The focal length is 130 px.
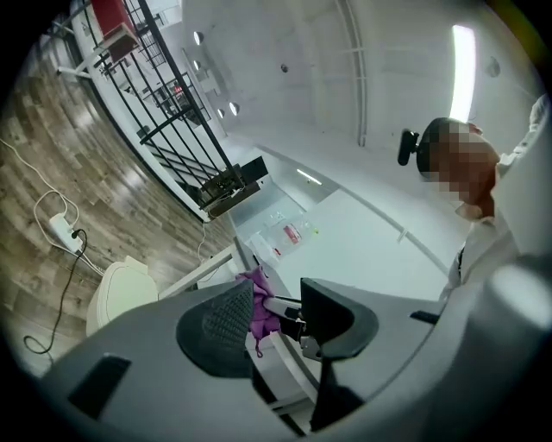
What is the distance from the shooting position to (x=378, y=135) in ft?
5.820

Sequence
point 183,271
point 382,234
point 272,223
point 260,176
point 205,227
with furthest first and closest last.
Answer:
point 260,176 → point 272,223 → point 205,227 → point 382,234 → point 183,271

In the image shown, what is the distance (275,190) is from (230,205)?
9.978 ft

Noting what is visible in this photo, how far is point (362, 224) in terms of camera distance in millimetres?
1364

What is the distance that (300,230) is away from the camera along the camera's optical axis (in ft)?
4.104

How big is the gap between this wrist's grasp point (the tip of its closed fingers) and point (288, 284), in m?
1.182

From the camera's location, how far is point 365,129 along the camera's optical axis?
190.8cm

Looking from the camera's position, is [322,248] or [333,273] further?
[322,248]

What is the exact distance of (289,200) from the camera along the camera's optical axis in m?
4.730

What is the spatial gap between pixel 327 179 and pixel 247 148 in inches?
140.51

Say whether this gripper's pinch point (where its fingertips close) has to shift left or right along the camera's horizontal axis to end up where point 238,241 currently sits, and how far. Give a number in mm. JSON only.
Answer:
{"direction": "left", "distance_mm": 223}

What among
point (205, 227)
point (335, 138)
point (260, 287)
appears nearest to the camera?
point (260, 287)

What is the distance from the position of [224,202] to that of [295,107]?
10.832 feet

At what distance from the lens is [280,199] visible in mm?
4844

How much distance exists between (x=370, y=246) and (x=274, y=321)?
139.5 centimetres

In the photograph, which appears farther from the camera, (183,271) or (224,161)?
(224,161)

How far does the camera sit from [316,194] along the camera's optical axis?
400.5 cm

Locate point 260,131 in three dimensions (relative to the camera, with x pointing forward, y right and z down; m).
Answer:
(4.071, -0.551, -2.945)

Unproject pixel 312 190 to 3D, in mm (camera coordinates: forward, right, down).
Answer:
(4116, 1163, -843)

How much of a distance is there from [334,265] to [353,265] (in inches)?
7.54

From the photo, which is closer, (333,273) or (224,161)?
(333,273)

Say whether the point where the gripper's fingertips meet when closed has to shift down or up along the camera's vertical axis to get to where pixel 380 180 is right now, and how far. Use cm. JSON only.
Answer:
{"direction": "up", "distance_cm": 58.2}

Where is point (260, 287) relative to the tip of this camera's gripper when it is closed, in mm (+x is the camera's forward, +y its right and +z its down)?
(139, -41, 93)

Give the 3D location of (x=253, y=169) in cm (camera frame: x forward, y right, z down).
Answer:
(494.2, -92.9, -183.9)

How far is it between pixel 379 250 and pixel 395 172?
57.48 inches

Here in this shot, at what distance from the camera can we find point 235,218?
4.826 meters

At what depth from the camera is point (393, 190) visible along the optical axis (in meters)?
1.457
